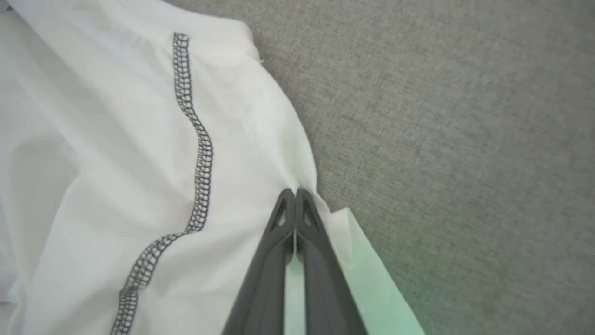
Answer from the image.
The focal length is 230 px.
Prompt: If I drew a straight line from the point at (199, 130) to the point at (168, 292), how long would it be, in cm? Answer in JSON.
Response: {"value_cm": 8.6}

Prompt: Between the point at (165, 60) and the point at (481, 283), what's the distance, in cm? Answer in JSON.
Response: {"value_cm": 19.4}

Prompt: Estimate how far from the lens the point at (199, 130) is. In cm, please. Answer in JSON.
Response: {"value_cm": 12.1}

